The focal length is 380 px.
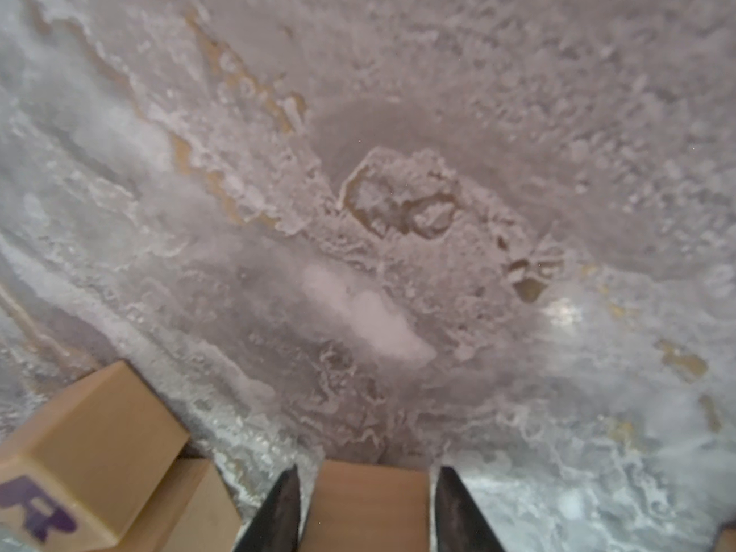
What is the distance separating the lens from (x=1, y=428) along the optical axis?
0.425 ft

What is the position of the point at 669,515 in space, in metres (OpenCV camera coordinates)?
(0.073, 0.054, 0.095)

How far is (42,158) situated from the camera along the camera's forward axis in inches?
3.20

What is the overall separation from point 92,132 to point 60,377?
7.4 centimetres

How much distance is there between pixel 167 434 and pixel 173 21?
95 mm

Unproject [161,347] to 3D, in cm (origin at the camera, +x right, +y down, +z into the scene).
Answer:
(-5.4, 1.7, 10.0)

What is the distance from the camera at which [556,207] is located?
6.8 centimetres

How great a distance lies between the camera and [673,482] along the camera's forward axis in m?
0.09

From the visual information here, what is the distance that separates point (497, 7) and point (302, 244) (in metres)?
0.05

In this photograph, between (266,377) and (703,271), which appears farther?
(266,377)

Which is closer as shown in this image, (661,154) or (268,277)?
(661,154)

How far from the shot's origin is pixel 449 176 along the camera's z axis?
2.70 inches

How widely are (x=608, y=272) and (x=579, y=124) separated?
2.6 cm

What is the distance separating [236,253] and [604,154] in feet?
0.23

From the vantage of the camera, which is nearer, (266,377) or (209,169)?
(209,169)

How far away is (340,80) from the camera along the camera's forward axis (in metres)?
0.07

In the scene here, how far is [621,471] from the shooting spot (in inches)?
3.59

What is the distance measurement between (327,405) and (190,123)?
0.07 m

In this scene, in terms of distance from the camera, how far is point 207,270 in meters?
0.09

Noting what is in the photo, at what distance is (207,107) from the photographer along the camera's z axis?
7.1cm

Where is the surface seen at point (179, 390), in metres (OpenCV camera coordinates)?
(-0.052, 0.030, 0.106)
